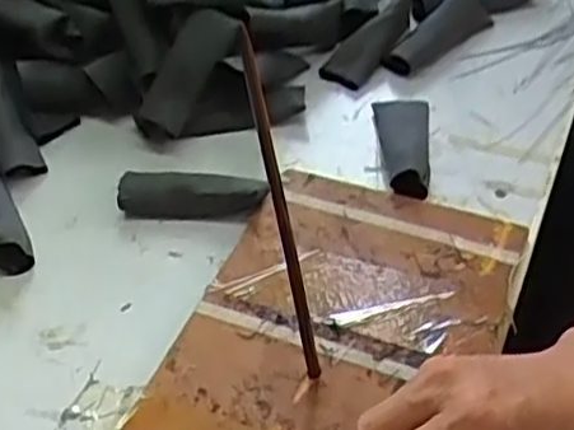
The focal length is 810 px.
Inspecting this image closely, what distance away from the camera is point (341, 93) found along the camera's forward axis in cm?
66.7

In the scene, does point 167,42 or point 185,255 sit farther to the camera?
point 167,42

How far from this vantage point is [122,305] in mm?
534

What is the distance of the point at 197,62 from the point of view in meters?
0.604

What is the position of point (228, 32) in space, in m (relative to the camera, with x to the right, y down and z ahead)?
(-0.045, -0.139, 0.621)

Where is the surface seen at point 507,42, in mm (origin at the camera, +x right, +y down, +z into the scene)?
(181, -142, 666)

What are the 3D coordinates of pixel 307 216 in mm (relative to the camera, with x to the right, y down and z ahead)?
(14, 1, 551)

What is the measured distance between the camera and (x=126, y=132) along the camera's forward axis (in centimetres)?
65.1

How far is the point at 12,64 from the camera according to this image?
61.7cm

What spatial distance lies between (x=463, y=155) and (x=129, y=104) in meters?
0.276

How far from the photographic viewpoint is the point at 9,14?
618 mm

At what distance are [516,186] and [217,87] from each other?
9.00 inches

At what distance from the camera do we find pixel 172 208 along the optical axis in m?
0.577

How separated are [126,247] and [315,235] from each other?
0.436 feet

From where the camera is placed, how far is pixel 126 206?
1.918 feet

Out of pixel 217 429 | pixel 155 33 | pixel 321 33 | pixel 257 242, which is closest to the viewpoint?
pixel 217 429

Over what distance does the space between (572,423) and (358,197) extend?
0.872 feet

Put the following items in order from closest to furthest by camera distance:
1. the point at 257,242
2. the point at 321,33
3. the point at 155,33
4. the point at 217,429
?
the point at 217,429 → the point at 257,242 → the point at 155,33 → the point at 321,33

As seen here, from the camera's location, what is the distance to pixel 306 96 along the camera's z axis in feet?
2.141

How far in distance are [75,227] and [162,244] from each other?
0.075 metres

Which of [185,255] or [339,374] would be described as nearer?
[339,374]

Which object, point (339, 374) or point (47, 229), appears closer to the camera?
point (339, 374)

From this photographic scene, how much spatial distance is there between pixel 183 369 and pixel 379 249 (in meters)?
0.148
